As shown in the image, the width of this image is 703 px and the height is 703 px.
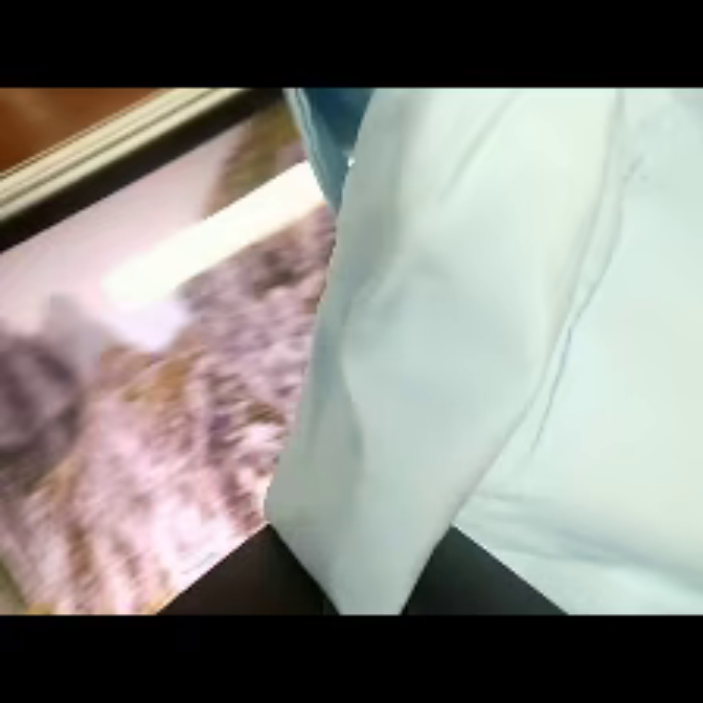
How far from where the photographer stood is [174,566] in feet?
2.264

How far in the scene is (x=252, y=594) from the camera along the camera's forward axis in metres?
0.112

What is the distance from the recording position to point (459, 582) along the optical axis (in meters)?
0.118

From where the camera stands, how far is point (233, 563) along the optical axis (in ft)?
0.428

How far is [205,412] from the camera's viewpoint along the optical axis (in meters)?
0.777

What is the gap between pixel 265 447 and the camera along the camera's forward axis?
744 mm
